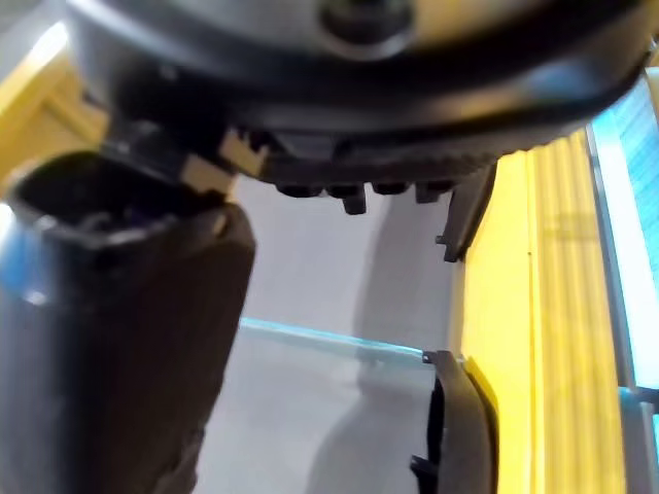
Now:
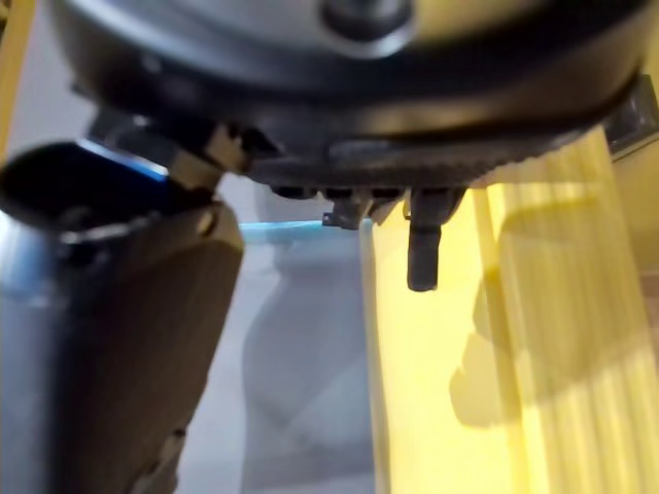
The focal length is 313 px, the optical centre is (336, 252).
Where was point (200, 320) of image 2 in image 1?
on the gripper
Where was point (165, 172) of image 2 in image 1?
moved
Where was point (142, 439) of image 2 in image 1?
on the gripper
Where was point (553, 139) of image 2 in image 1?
on the gripper
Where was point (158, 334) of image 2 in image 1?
on the gripper
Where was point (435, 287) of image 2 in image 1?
out of view
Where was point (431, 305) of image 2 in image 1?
out of view
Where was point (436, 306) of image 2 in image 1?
out of view
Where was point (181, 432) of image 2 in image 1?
on the gripper
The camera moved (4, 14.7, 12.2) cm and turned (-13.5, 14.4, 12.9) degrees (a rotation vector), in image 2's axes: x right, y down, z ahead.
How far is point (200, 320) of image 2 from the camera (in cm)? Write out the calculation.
Match in image 1: it moves with the camera, so can't triangulate
Depth ≈ 6.4 cm
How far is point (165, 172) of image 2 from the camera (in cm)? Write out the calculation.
Match in image 1: it moved, so can't triangulate
Depth ≈ 5.5 cm
